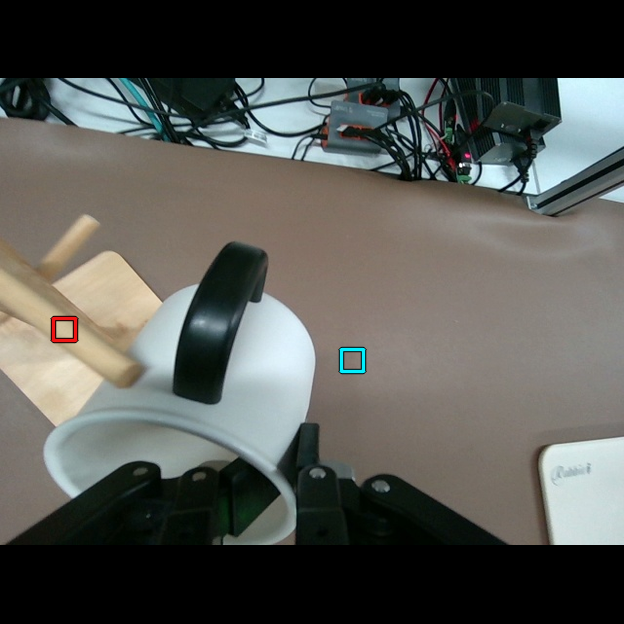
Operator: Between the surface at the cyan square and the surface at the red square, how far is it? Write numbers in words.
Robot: seventeen inches
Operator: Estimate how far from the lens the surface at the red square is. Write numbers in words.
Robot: five inches
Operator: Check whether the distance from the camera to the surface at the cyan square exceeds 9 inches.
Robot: yep
